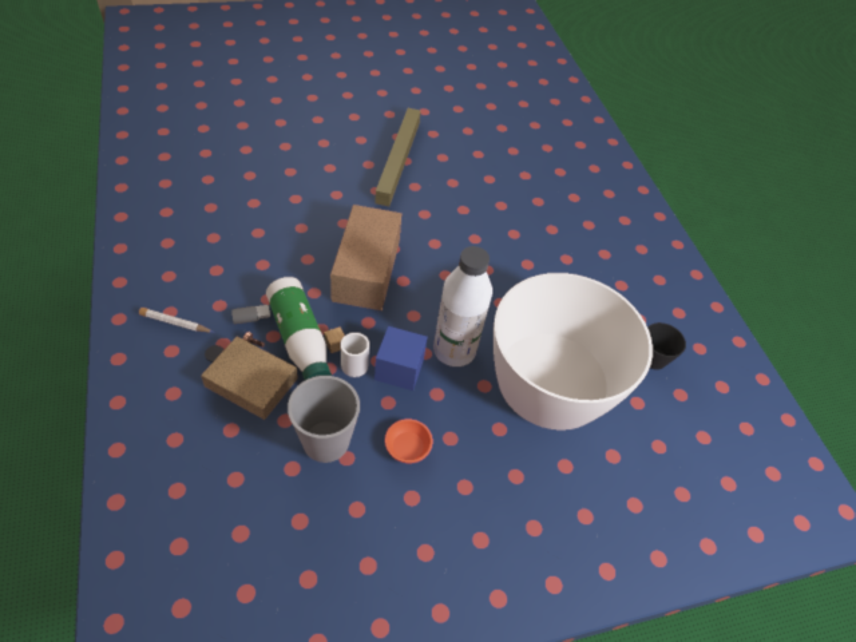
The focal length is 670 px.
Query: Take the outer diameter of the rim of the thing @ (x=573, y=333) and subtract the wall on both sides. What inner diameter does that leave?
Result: around 17 centimeters
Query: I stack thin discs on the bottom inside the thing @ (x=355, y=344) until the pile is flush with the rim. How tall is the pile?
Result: around 4 centimeters
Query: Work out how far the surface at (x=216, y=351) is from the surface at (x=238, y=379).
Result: around 7 centimeters
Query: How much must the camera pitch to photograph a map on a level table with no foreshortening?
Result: around 37°
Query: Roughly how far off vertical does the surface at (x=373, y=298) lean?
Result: around 0°
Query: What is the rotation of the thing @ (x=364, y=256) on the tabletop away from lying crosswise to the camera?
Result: around 81°
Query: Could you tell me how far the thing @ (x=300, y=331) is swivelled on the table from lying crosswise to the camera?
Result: around 66°
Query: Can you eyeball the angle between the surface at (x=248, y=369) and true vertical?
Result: around 90°
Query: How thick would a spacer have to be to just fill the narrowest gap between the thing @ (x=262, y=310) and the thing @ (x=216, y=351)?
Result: around 3 centimeters
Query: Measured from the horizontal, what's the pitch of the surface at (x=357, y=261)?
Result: around 0°
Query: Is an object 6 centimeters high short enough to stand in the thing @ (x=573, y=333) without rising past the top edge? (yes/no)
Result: yes
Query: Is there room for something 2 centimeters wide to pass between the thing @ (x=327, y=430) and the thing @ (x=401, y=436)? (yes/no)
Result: yes
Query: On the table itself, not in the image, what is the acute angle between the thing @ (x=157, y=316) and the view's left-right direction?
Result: around 16°
